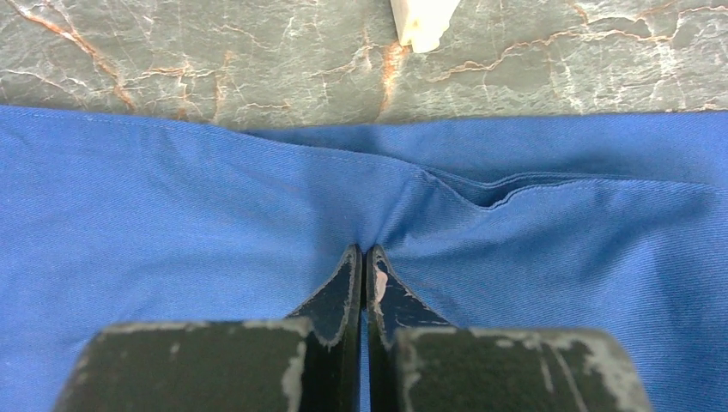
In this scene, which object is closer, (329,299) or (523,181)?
(329,299)

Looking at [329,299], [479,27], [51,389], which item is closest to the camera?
[329,299]

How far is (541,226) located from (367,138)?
0.248 feet

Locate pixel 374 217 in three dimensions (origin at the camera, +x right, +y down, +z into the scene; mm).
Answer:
(2, 4, 143)

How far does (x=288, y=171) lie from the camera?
142mm

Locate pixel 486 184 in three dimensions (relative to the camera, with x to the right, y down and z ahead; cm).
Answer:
(4.5, -0.9, 14.3)

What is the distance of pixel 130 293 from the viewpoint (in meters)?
0.153

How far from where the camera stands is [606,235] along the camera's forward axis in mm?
142

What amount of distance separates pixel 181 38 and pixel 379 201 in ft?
0.324

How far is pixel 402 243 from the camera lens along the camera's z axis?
0.476 ft

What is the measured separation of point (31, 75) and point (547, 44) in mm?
201

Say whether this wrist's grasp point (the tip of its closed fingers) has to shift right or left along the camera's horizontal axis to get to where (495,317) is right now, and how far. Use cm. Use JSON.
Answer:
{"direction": "right", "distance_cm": 5.2}

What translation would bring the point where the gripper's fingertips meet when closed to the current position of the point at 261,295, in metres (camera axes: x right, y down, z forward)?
(-0.042, 0.018, 0.002)

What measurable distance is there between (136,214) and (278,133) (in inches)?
2.60

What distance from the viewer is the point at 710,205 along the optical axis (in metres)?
0.138

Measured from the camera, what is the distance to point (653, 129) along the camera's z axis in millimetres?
142

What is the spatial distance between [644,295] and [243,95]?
0.175 meters

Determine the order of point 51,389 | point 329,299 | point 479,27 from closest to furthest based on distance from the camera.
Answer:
point 329,299 < point 479,27 < point 51,389

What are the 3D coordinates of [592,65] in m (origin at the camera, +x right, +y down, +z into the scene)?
(0.085, -0.054, 0.140)

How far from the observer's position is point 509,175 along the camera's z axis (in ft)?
0.473

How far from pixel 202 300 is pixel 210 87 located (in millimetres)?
86

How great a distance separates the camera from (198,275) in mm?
151

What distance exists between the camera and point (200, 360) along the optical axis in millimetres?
31

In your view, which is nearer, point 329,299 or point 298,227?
point 329,299

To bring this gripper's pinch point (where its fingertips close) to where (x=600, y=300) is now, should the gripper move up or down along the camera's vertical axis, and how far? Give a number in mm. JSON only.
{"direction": "down", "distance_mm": 18}

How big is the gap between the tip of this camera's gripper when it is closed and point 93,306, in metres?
0.117
